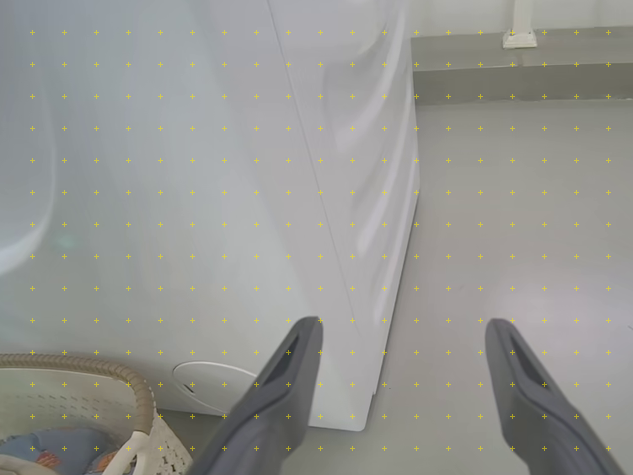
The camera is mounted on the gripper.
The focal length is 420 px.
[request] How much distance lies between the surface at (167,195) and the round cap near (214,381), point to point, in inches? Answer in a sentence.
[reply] Measured in 3D, the distance from the surface at (167,195) to the round cap near (214,381) is 8.0 inches.
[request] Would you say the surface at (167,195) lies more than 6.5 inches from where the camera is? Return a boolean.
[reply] True
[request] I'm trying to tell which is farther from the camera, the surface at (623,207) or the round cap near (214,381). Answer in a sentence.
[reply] Comparing the round cap near (214,381) and the surface at (623,207), the more distant object is the surface at (623,207).
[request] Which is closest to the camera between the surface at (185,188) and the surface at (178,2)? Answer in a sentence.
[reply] When the surface at (185,188) and the surface at (178,2) are compared by distance to the camera, the closer is the surface at (178,2).
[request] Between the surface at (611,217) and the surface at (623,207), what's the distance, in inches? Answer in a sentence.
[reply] The surface at (611,217) and the surface at (623,207) are 1.3 inches apart.
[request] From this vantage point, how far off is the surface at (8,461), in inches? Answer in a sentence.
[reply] The camera is separated from the surface at (8,461) by 14.5 inches.
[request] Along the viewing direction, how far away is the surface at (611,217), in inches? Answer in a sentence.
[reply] The camera is separated from the surface at (611,217) by 21.8 inches.
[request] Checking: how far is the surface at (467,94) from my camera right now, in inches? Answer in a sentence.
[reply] The camera sees the surface at (467,94) at a depth of 35.9 inches.
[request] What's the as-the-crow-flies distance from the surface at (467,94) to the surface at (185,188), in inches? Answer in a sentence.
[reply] Between the surface at (467,94) and the surface at (185,188), the distance is 33.2 inches.
